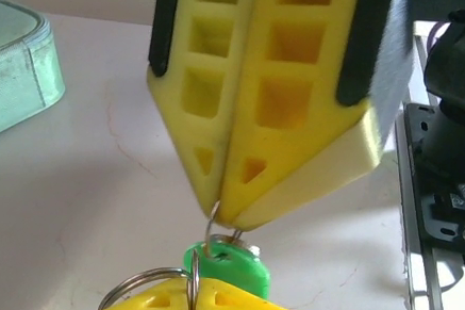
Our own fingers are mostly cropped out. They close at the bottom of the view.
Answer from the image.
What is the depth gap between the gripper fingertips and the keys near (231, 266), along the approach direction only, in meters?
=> Close to 0.006 meters.
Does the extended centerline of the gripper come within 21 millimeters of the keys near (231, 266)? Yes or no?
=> yes
